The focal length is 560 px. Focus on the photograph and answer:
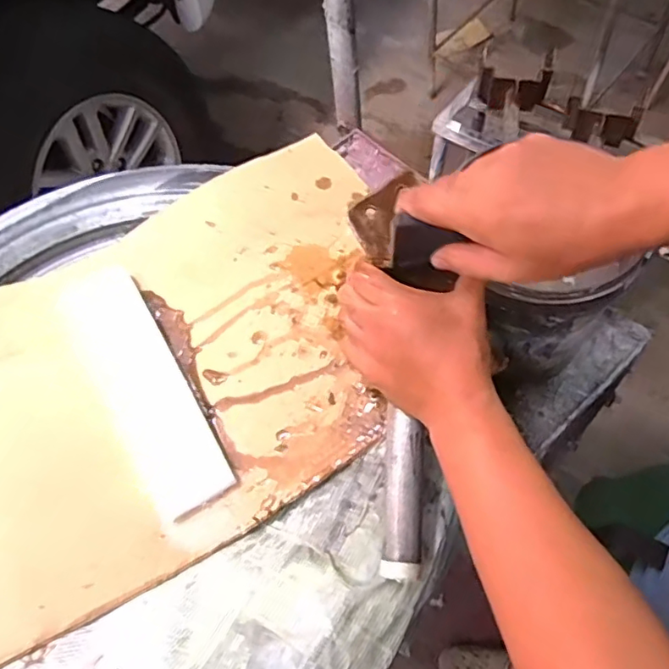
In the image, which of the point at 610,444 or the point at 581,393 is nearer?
the point at 581,393

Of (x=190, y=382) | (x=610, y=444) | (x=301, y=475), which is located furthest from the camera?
(x=610, y=444)

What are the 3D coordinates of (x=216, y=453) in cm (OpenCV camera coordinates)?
(-11.3, 11.6, 53.6)

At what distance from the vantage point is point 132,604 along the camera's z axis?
464 millimetres

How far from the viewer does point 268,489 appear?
1.669 ft

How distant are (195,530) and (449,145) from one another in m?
1.019

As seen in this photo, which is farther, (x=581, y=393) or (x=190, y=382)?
(x=581, y=393)

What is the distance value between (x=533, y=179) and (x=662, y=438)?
1.367 meters

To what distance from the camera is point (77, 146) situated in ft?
4.525

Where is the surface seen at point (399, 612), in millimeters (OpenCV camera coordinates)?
(52, 223, 430)

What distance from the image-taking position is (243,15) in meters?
2.404

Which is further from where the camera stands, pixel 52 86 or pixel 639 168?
pixel 52 86

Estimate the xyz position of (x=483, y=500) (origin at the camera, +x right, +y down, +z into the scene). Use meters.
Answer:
(0.098, 0.110, 0.356)

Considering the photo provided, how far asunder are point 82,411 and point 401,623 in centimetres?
37.5

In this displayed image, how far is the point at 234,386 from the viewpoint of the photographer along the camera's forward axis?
1.879ft

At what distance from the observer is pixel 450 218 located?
1.167 ft

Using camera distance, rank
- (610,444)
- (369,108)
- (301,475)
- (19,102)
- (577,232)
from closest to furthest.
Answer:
(577,232), (301,475), (19,102), (610,444), (369,108)

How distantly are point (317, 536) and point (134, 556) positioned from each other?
0.165 meters

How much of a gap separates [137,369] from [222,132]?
1.815 metres

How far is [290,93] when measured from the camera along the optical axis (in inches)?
89.30

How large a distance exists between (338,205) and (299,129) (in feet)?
5.586

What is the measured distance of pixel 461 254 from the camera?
1.268 feet

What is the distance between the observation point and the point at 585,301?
1.803 ft
